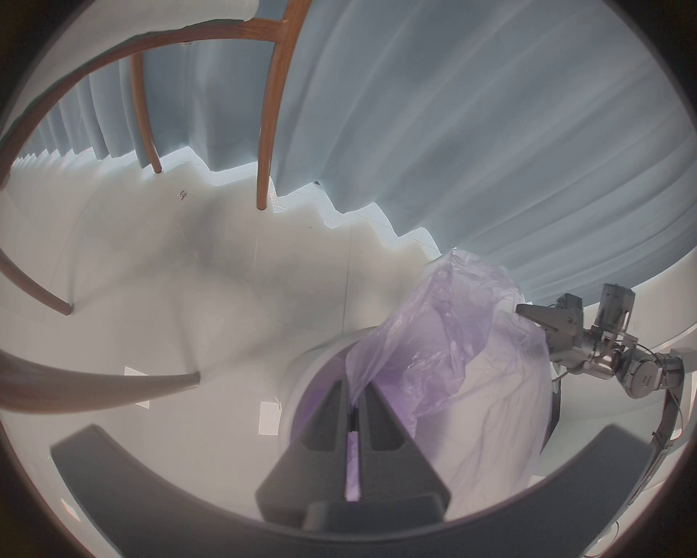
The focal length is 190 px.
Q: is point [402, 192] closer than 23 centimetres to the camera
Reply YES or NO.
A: NO.
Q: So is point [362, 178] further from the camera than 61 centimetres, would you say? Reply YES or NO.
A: NO.
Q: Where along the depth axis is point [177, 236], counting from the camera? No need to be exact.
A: It's 33 centimetres away.
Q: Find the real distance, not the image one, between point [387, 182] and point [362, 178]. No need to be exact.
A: I'd say 8 centimetres.
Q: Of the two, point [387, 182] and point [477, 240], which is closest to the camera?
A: It's point [387, 182].
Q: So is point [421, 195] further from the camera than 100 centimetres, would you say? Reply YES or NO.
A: NO.
